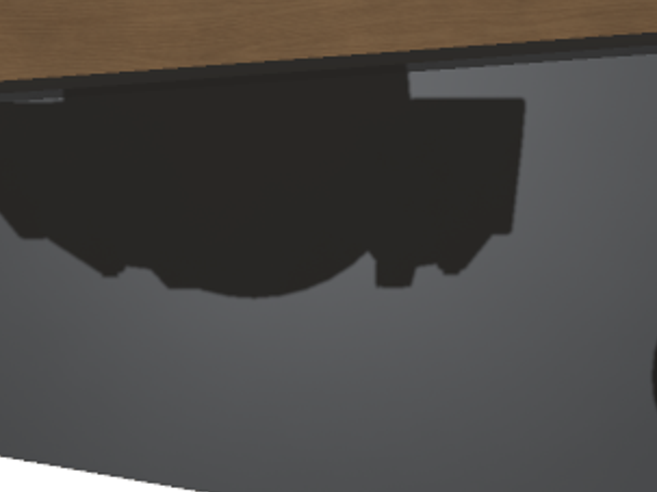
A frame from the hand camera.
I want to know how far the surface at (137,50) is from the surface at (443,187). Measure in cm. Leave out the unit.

69.0

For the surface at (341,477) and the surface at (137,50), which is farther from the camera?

surface at (137,50)

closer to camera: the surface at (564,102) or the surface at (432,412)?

surface at (564,102)

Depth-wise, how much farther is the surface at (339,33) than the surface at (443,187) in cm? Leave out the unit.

62.4

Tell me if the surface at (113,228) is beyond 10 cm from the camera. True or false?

True.

